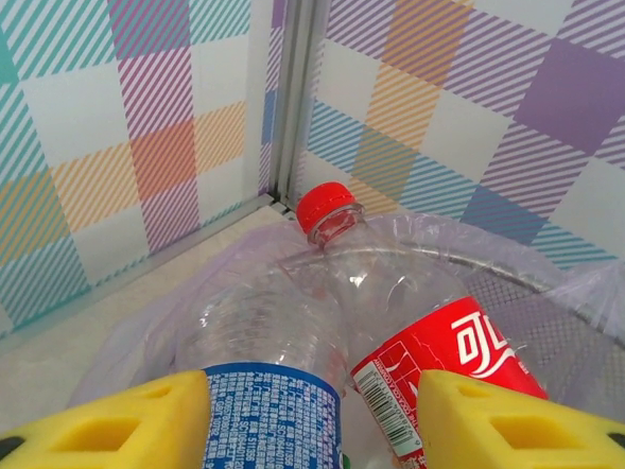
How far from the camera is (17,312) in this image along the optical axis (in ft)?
1.50

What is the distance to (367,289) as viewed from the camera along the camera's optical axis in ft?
0.58

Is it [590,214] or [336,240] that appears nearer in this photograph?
[336,240]

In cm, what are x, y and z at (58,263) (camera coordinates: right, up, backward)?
(-28.8, -3.3, -46.8)

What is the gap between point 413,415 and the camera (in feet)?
0.48

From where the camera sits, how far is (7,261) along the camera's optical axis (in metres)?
0.42

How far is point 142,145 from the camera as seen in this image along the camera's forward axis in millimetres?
476

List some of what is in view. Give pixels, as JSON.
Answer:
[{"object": "blue-labelled bottle", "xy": [274, 426]}]

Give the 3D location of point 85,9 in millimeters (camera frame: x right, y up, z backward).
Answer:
(-195, 193, -353)

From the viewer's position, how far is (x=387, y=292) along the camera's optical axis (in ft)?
0.56

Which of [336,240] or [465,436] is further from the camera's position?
[336,240]

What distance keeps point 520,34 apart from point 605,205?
19.7 centimetres

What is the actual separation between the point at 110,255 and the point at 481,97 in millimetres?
482

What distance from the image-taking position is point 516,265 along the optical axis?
0.23 m

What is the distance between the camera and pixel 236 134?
0.59 metres

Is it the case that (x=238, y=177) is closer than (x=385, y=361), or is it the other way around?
(x=385, y=361)

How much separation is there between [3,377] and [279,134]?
0.46 m

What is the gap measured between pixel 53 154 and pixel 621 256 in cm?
59.2
